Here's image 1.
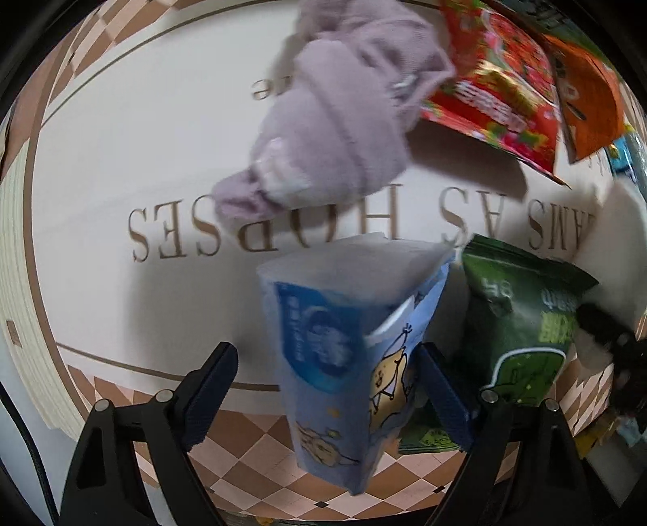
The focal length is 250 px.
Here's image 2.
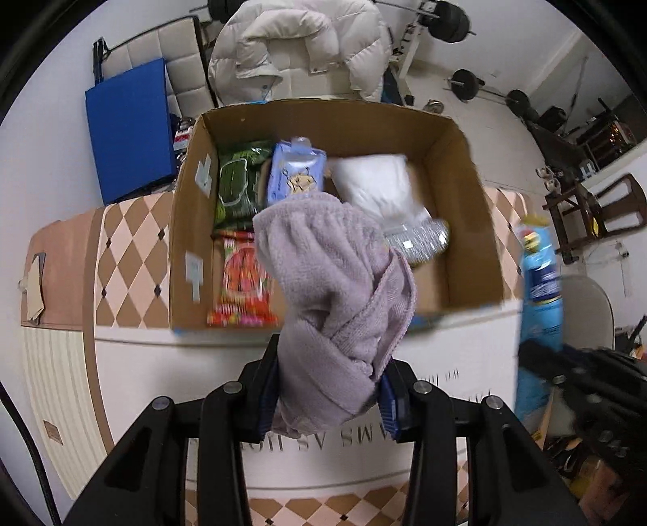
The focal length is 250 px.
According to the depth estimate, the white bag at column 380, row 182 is 27.1 cm from the camera.
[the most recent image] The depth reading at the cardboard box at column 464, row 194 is 26.6 cm.
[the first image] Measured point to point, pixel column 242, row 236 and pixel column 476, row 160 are 10.7 cm apart.
